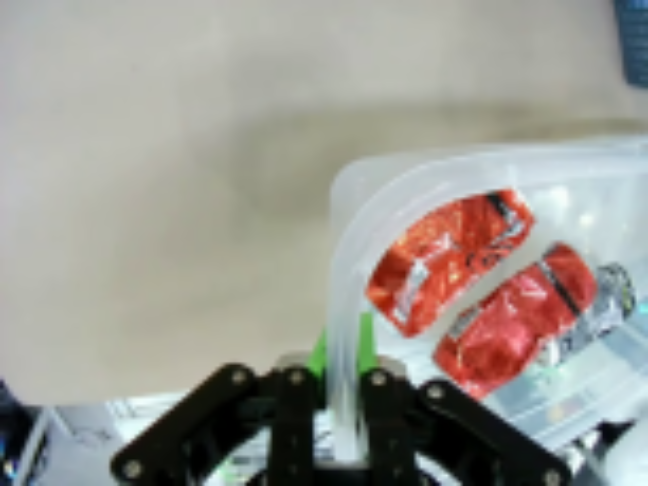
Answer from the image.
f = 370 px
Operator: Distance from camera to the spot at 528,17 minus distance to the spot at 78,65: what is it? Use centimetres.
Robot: 5.1 cm.
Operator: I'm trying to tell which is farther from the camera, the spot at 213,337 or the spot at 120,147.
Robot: The spot at 213,337.
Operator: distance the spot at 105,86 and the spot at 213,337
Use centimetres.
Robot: 26.6 cm.
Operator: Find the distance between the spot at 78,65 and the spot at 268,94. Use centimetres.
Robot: 17.7 cm.
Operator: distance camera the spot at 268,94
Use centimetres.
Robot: 28.6 cm.
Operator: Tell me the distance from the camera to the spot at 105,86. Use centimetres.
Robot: 25.4 cm.
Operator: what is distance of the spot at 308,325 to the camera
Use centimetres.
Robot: 37.9 cm.
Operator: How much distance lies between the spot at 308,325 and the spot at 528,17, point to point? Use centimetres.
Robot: 41.0 cm.
